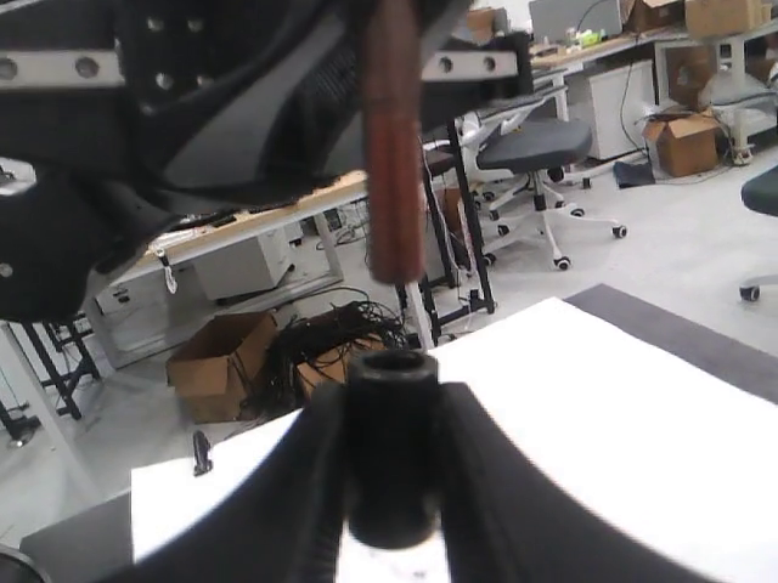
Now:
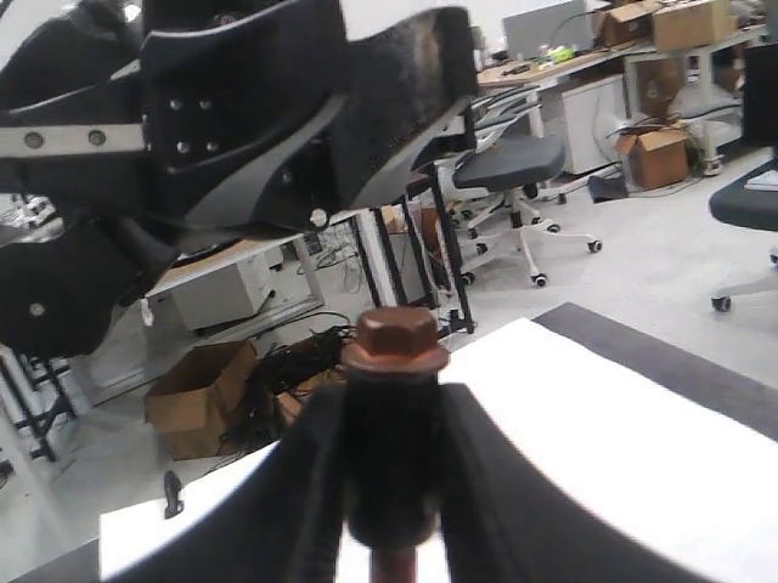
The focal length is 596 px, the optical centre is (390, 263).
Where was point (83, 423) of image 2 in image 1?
[107, 384]
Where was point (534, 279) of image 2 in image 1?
[556, 263]
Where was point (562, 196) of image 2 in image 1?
[586, 180]
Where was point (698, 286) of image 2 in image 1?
[726, 274]
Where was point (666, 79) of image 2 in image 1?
[697, 66]
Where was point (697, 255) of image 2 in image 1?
[723, 245]
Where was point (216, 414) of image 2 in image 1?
[237, 381]
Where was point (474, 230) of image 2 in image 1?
[496, 211]
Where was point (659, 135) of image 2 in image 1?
[688, 122]
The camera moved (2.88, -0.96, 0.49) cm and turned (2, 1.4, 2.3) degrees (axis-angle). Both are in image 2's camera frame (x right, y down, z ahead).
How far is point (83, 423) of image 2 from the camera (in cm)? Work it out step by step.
Same point in image 1: (107, 384)
Lens distortion: small
With the camera's turn undone = (107, 384) rotated by (-2, -1.4, -2.3) degrees = (92, 419)
Parallax in x = 92 − 83 = 9 px, too small to triangulate
Depth by eye ≈ 252.7 cm
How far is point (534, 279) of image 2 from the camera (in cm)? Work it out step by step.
Same point in image 1: (556, 263)
Lens distortion: small
With the camera's turn undone = (556, 263) rotated by (-2, -1.4, -2.3) degrees = (541, 277)
Parallax in x = 541 − 534 = 7 px, too small to triangulate
Depth by eye ≈ 248.2 cm
